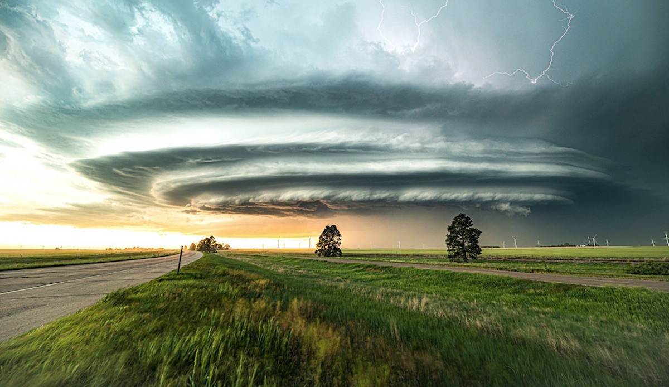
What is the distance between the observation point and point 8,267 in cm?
2919

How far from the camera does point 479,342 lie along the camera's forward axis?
5734 millimetres

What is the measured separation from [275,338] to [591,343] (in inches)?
280

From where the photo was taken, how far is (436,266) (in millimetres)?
41938

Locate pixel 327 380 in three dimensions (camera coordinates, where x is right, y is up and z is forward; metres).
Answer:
(-0.10, -2.57, 3.68)

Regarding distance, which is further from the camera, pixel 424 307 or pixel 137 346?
pixel 424 307

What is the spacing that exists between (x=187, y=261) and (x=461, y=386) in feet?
213

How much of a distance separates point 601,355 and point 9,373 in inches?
357

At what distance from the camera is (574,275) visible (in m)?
28.9

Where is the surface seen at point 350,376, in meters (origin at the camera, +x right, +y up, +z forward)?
(0.23, -2.58, 3.78)

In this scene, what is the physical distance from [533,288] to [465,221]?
140 feet

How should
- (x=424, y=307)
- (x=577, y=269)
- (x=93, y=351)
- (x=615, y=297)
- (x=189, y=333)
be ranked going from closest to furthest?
1. (x=93, y=351)
2. (x=189, y=333)
3. (x=424, y=307)
4. (x=615, y=297)
5. (x=577, y=269)

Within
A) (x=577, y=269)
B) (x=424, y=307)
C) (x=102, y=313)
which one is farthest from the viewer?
(x=577, y=269)

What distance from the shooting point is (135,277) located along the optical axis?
21062 mm

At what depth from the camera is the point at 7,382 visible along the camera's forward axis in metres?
2.91

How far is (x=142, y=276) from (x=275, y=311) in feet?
64.2

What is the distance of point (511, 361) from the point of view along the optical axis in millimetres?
4605

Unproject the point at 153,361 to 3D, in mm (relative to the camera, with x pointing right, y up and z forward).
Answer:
(-2500, -2308, 3682)

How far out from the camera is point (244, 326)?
5562mm

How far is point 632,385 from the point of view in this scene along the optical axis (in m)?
3.81

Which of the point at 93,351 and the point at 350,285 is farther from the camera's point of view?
the point at 350,285

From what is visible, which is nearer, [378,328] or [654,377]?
[654,377]

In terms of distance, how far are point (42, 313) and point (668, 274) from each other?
51.0m
